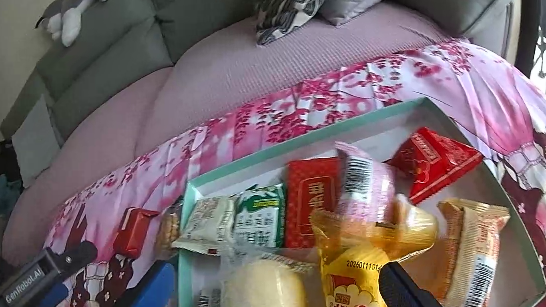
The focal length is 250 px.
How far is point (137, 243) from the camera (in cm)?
28.3
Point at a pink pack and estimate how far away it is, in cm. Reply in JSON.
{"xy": [366, 184], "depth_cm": 17.5}
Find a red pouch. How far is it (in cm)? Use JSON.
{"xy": [436, 162], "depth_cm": 15.9}
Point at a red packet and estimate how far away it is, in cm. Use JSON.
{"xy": [135, 231], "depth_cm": 28.2}
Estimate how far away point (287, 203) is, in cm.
23.3
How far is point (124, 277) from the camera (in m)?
0.27
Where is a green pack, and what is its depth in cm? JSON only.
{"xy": [261, 216], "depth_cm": 21.5}
